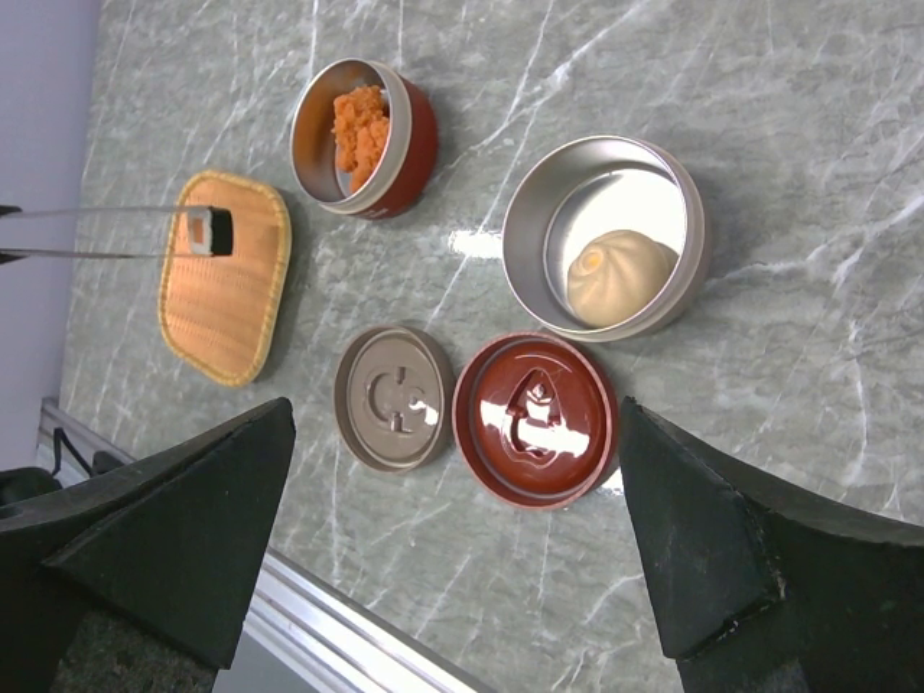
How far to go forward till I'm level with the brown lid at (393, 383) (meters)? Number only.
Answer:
0.186
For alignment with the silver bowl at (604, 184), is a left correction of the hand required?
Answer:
No
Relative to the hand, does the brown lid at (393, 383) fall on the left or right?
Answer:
left
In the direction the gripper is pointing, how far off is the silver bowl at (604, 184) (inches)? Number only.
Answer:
8.8
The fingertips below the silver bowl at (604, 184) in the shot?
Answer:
Yes
